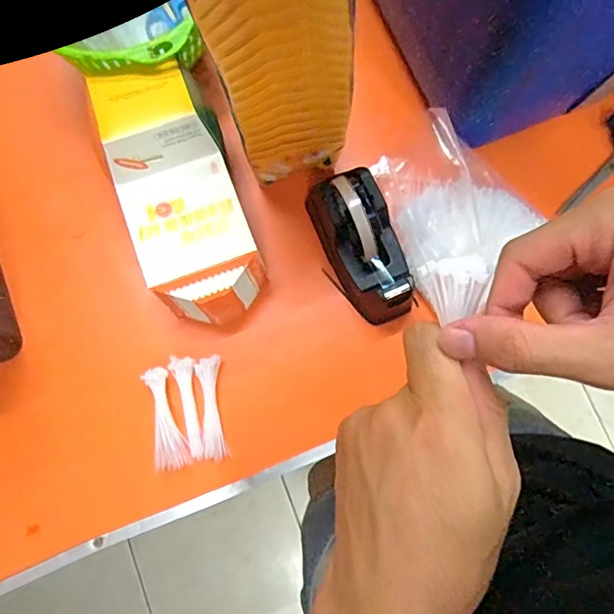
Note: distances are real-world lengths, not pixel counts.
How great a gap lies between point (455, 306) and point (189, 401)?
367mm

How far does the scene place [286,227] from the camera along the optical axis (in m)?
0.556

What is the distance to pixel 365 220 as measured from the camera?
0.464m

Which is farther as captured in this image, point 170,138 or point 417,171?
point 417,171

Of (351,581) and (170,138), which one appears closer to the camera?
(351,581)

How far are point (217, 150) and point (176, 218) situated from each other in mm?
78

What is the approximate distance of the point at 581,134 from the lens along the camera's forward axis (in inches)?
23.03

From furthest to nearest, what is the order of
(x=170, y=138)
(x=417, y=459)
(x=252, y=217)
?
(x=252, y=217) → (x=170, y=138) → (x=417, y=459)

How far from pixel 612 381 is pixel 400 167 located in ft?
1.426

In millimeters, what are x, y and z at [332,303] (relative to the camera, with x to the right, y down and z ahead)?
(27, -4, 544)

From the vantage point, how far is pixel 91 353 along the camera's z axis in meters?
0.554

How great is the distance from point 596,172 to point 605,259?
464 millimetres

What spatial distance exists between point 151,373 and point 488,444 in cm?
39.0

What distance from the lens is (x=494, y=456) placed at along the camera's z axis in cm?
20.6

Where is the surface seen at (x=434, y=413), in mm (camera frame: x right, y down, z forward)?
(50, 42, 201)

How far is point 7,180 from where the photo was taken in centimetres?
56.3

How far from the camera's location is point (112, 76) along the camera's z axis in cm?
48.8

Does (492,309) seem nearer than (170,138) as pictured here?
Yes

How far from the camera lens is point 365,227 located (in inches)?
18.31

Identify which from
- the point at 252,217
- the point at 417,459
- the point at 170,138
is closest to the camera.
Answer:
the point at 417,459

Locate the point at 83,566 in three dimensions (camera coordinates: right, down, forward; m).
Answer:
(-0.532, 0.617, 1.212)

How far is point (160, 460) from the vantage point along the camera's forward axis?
502 millimetres

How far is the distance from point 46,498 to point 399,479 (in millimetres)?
448
